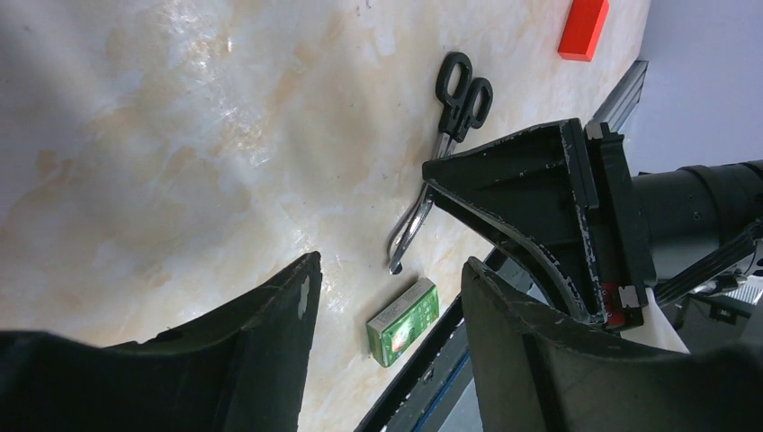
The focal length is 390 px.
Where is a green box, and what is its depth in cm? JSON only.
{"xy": [404, 319], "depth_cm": 26.2}
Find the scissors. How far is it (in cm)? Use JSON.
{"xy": [459, 117], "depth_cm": 25.8}
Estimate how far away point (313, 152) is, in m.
0.178
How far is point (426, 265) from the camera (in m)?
0.297
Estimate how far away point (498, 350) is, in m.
0.096
